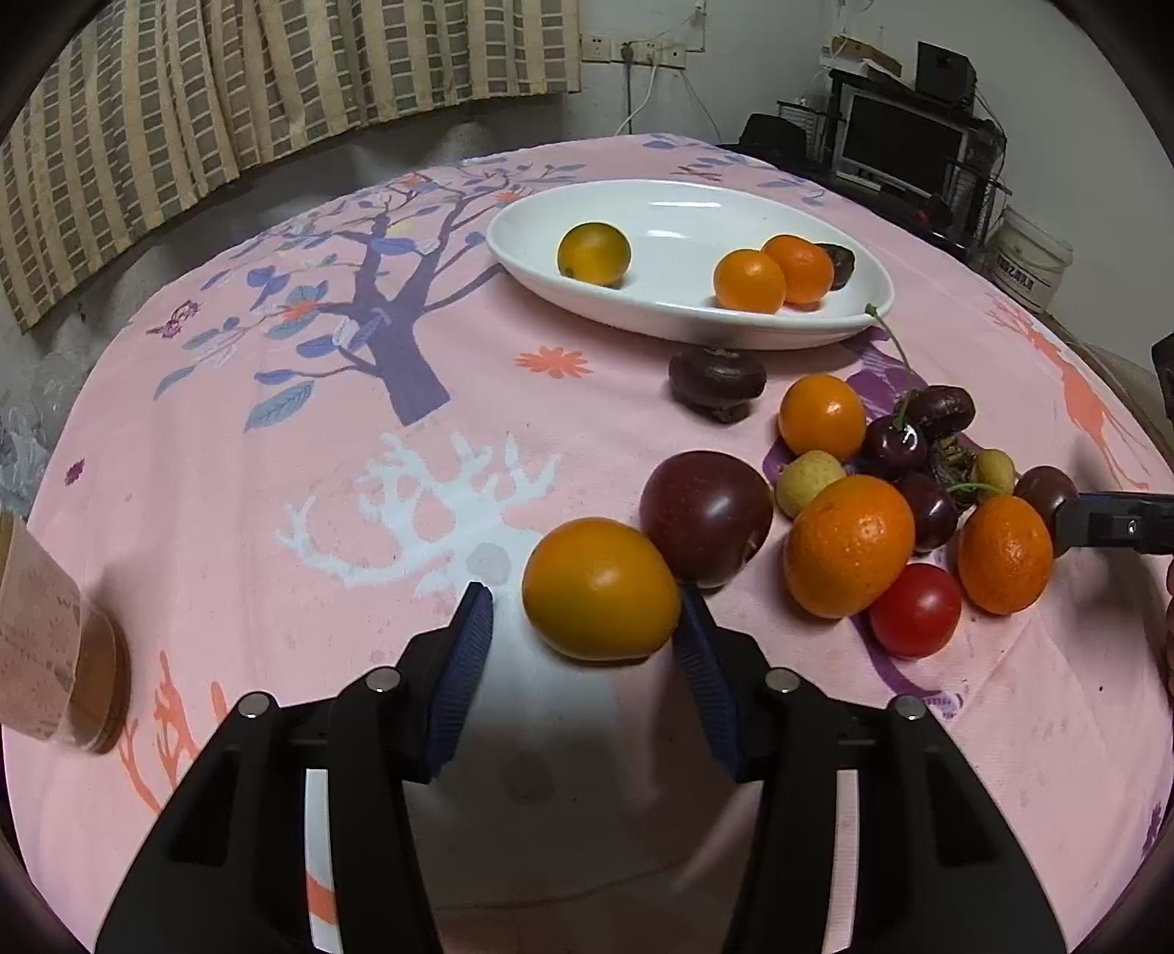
Question: How wide do my fingers need to spread to hold the yellow-orange citrus at (x=600, y=621)? Use metres. A rough figure will do. Tell me briefly.
Answer: About 0.04 metres across.

Question: Depth reading at the yellow-orange citrus at (x=600, y=621)? Use metres. A rough figure will do. Tell me briefly.
Answer: 0.10 metres.

